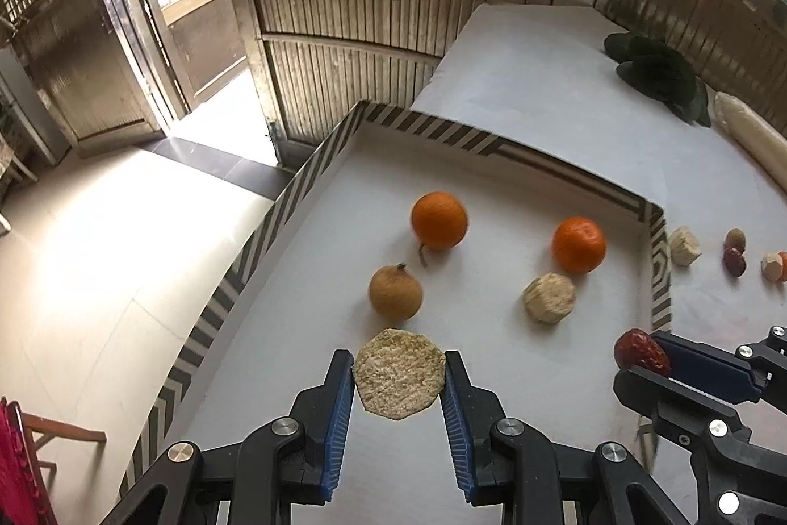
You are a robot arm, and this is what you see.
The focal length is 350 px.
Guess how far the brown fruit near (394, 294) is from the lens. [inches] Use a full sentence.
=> The camera sees the brown fruit near (394, 294) at a depth of 6 in.
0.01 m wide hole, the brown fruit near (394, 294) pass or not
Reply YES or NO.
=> NO.
